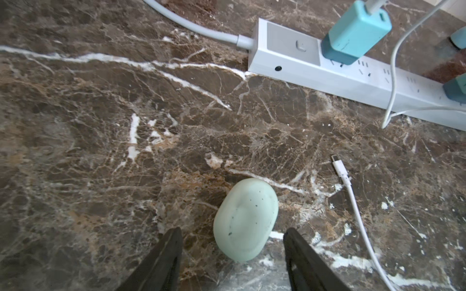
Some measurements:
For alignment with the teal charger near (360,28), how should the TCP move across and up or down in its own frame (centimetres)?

The in-plane displacement from the gripper axis to the teal charger near (360,28) amounts to 12.1 centimetres to the right and 11.1 centimetres up.

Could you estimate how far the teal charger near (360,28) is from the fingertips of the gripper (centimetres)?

The teal charger near (360,28) is located 20.4 centimetres from the end effector's fingertips.

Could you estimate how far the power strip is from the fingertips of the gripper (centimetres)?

The power strip is located 16.7 centimetres from the end effector's fingertips.

